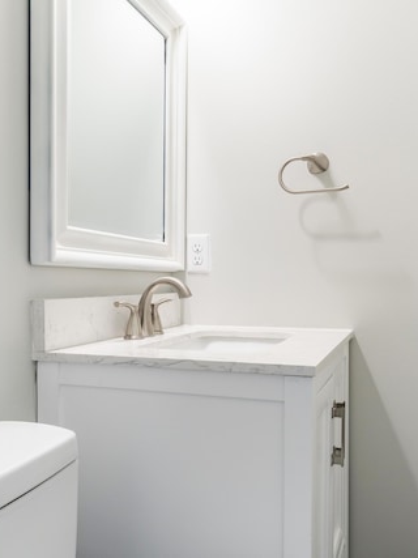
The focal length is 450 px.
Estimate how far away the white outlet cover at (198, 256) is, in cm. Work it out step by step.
Endpoints: (198, 233), (198, 273)
Actual span ≈ 13.6 cm
Span in pixels = 273 - 233 = 40 px
Depth = focal length * actual span / span in pixels = 450 * 13.6 / 40 = 153.0 cm
